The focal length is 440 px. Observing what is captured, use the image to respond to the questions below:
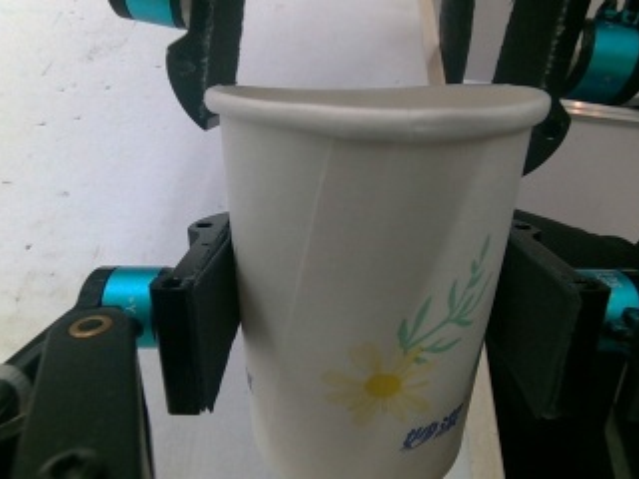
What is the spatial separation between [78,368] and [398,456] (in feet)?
0.194

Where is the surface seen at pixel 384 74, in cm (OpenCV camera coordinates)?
(4.1, -10.4, 27.3)

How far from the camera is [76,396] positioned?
0.054 meters

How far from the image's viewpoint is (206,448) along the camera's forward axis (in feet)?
0.533

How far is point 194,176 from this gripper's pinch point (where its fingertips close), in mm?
143

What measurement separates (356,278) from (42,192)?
215mm

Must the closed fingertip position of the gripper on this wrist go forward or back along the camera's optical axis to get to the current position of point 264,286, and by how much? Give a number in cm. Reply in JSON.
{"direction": "back", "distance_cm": 3.7}

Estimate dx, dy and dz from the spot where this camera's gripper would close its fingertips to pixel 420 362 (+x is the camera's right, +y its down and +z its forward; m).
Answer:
(0.008, 0.014, -0.038)

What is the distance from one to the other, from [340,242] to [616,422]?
55 mm

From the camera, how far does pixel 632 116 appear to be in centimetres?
111.2

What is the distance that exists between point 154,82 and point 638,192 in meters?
1.104

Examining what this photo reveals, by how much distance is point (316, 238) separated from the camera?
0.215 ft

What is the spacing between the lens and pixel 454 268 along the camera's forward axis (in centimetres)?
6.8

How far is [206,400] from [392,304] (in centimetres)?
3.9

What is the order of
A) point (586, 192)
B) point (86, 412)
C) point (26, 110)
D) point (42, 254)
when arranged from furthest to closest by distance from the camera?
1. point (586, 192)
2. point (26, 110)
3. point (42, 254)
4. point (86, 412)

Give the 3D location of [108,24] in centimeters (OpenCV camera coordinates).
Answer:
(-14.4, -14.7, 29.4)

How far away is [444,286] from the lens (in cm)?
6.9

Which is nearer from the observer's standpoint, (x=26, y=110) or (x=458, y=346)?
(x=458, y=346)

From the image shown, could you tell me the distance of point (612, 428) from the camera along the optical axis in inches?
2.82

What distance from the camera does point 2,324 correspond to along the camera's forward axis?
0.185 metres

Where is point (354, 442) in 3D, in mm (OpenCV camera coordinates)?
(7, 38, 81)

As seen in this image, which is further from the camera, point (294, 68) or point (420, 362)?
point (294, 68)

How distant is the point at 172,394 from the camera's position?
0.077 metres

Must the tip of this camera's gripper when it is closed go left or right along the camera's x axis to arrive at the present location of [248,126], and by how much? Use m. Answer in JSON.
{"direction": "left", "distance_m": 0.020}

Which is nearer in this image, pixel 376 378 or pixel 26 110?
pixel 376 378

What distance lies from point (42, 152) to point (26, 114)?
0.112 feet

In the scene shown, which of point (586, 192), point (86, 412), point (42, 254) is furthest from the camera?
point (586, 192)
